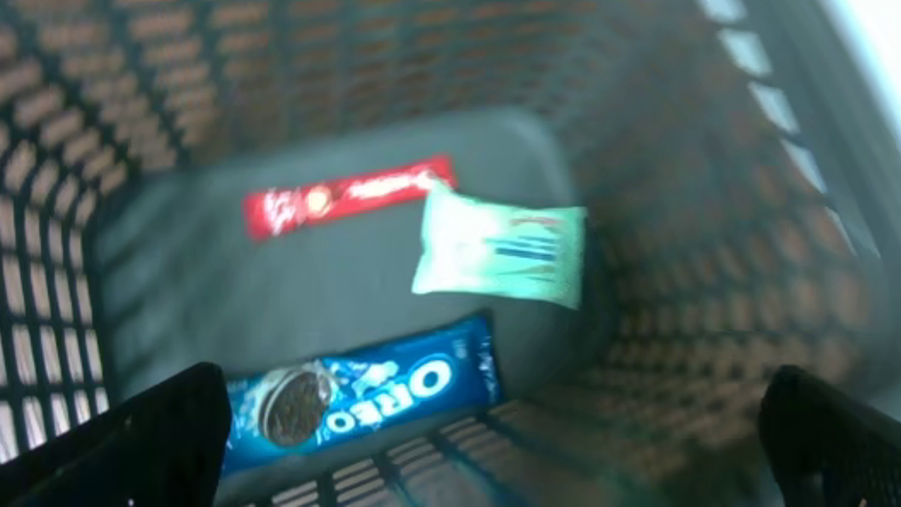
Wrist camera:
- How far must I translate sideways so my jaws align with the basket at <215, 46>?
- Left: 5 inches.
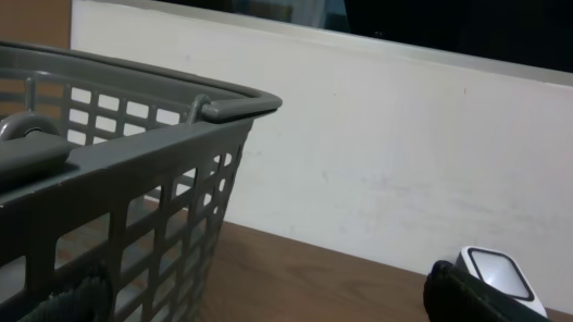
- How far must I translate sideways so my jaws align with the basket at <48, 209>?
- Left: 2 inches.
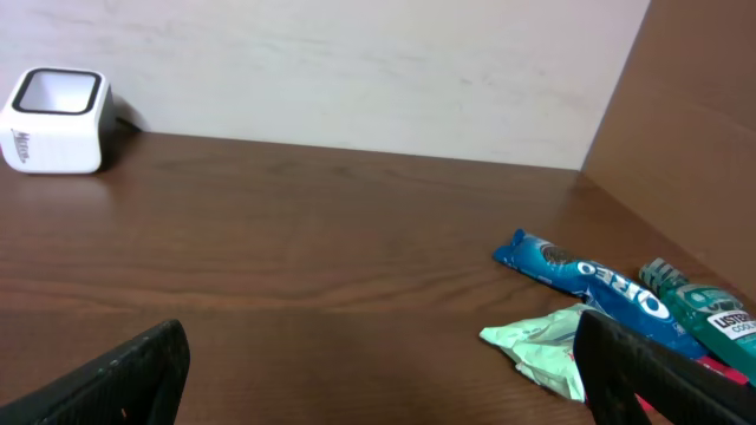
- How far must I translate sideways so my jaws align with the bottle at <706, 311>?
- Right: 12 inches.
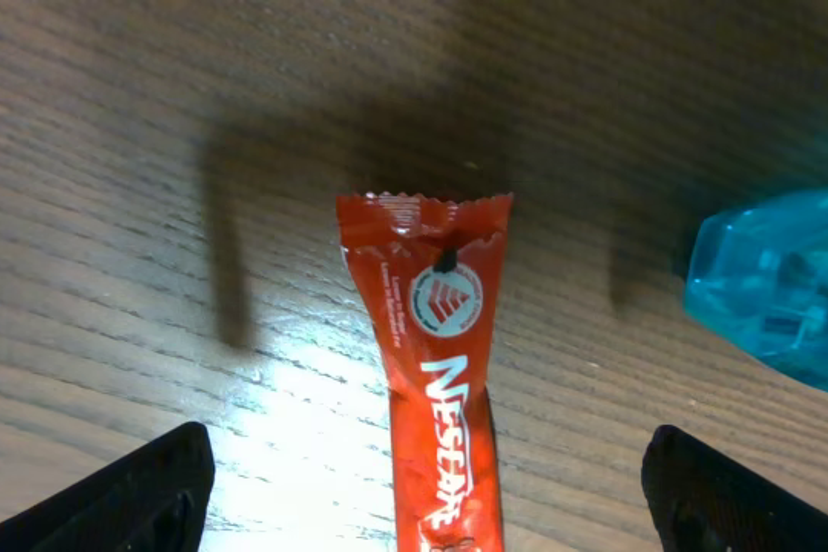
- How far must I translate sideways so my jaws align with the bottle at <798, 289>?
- Right: 3 inches.
